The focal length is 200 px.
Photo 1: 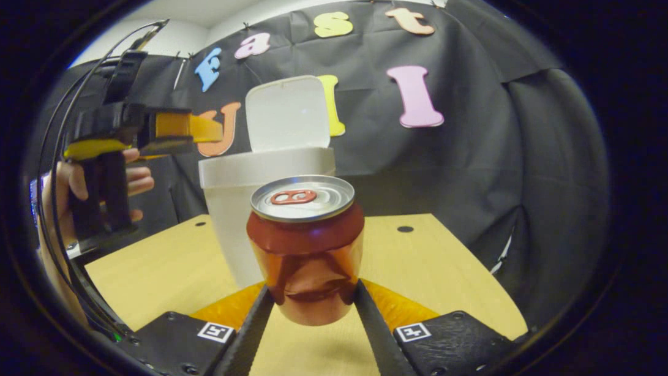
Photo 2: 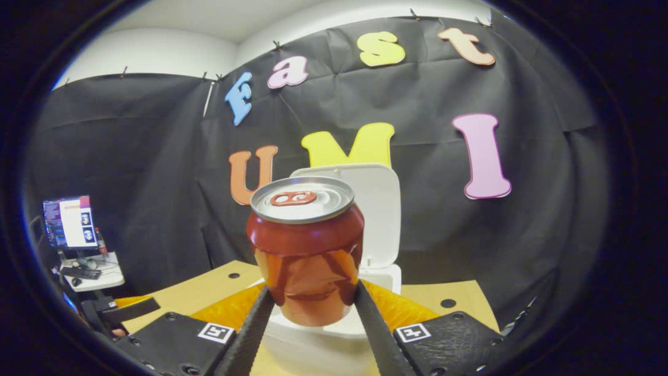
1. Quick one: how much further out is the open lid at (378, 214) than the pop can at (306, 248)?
8.2 in
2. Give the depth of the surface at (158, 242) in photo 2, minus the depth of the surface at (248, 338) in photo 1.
26.9 in
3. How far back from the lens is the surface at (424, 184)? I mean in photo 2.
22.0 in
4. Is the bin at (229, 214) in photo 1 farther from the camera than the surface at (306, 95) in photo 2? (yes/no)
No
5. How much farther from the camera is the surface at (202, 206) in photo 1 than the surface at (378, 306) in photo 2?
32.0 in
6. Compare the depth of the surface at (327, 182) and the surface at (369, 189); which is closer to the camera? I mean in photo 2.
The surface at (327, 182)
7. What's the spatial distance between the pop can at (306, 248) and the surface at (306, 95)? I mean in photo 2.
32.3 in
